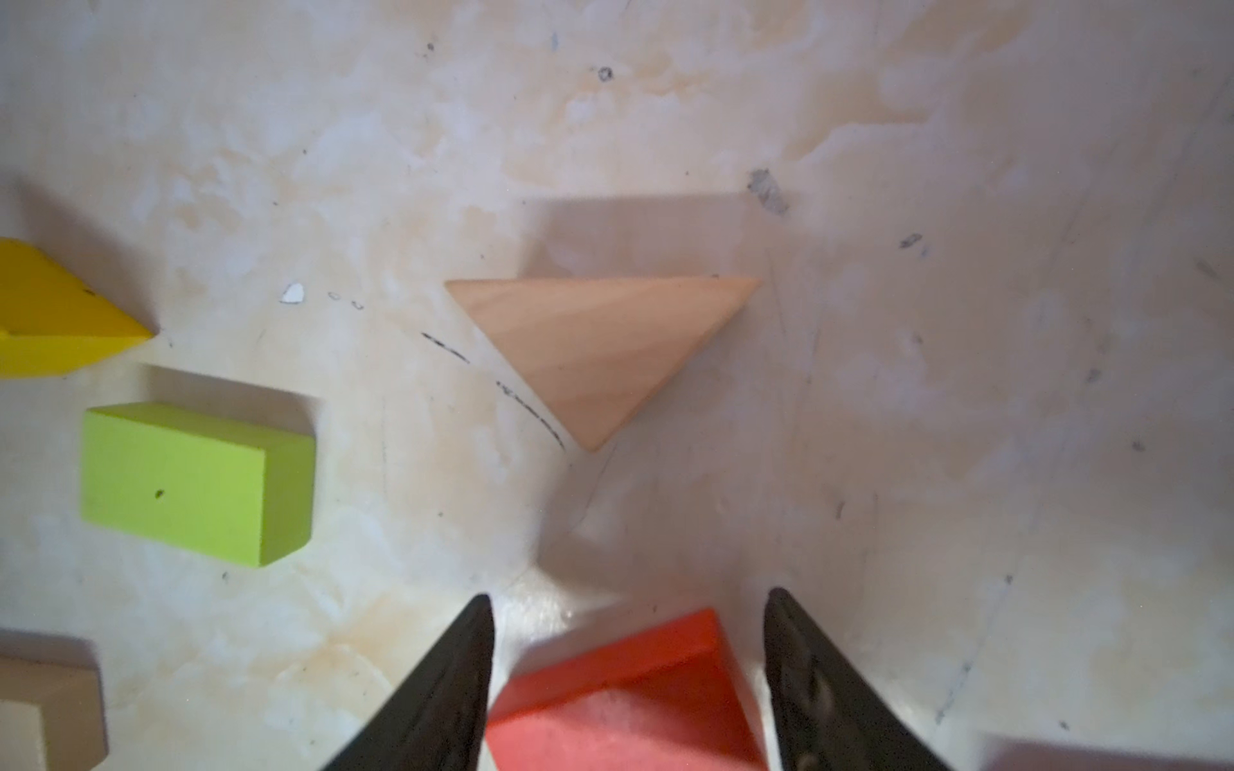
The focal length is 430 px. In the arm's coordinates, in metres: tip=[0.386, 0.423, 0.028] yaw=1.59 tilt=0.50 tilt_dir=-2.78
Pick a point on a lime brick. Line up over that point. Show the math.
Lime brick: at (203, 483)
Where the gripper would land: (632, 596)
Gap right in the picture ≈ -0.109 m
Gap up in the picture ≈ 0.024 m
Picture right, in the arm's axes = (cos(yaw), sin(yaw)) = (cos(1.59), sin(1.59)) = (-0.019, 1.000)
Picture up, in the arm's axes = (-sin(yaw), cos(yaw)) = (-1.000, -0.019)
Move = gap right · picture right + gap up · picture up = -0.109 · (-0.019, 1.000) + 0.024 · (-1.000, -0.019) = (-0.022, -0.109) m
New position = tip + move = (0.386, 0.423) + (-0.022, -0.109) = (0.364, 0.314) m
Length of the move = √((-0.022)² + (-0.109)²) = 0.111 m
Lined up already (within 0.02 m)? 0.111 ≥ 0.02, so no
